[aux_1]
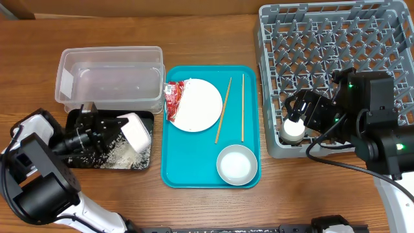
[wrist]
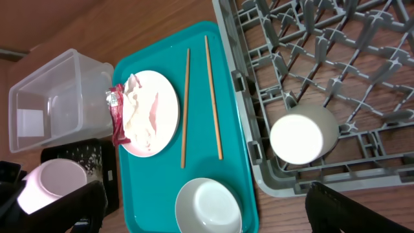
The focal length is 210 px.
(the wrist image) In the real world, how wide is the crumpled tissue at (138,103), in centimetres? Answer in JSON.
{"result_cm": 6.1}
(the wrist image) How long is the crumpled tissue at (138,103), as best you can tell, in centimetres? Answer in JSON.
{"result_cm": 14.8}
